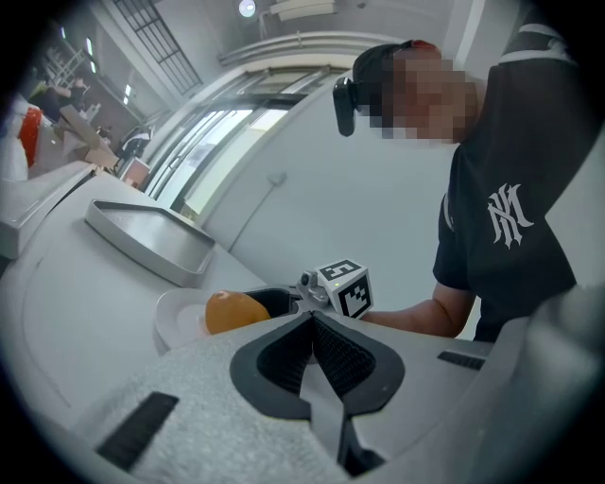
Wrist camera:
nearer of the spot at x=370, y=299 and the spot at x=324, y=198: The spot at x=370, y=299
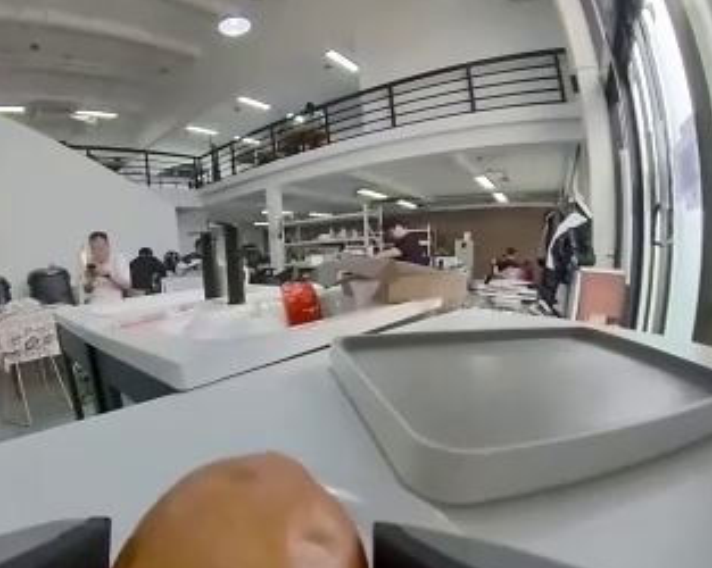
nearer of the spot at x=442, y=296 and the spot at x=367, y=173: The spot at x=442, y=296
